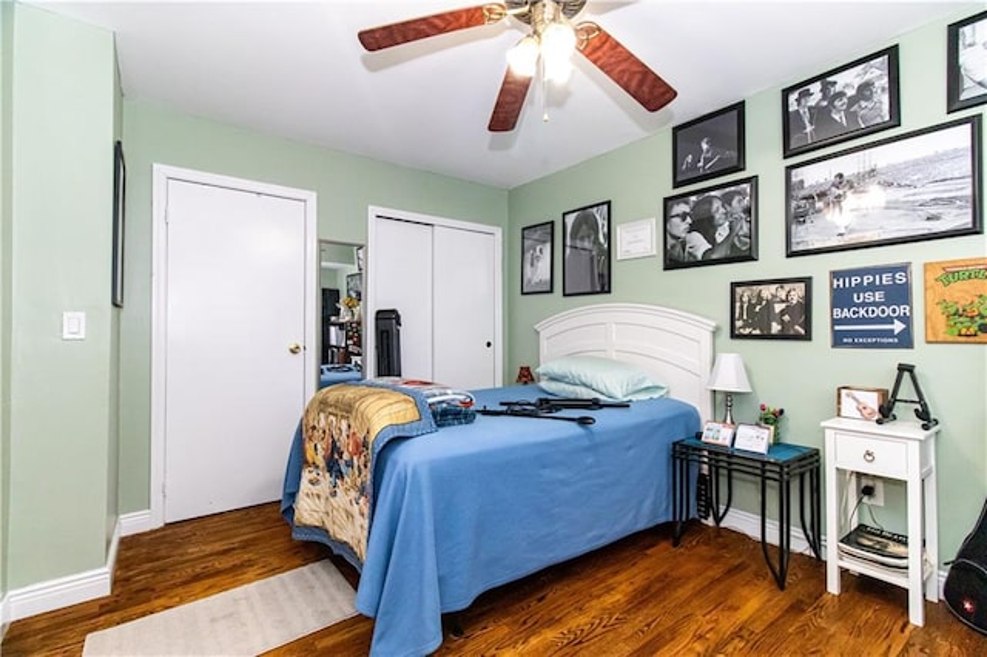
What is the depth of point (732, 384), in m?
2.488
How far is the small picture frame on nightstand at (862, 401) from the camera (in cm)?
209.6
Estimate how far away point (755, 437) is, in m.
2.270
